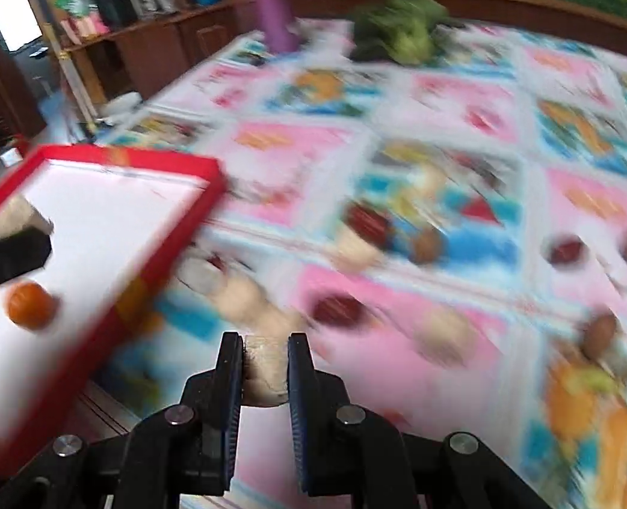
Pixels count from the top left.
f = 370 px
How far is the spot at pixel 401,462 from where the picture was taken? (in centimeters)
6.5 centimeters
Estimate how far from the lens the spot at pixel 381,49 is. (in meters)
0.408 meters
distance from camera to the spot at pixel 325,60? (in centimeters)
45.3 centimeters
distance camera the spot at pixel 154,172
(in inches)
11.8 inches
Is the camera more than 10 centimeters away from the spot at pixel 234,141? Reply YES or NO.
YES
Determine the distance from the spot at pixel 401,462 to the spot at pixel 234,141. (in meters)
0.322 meters
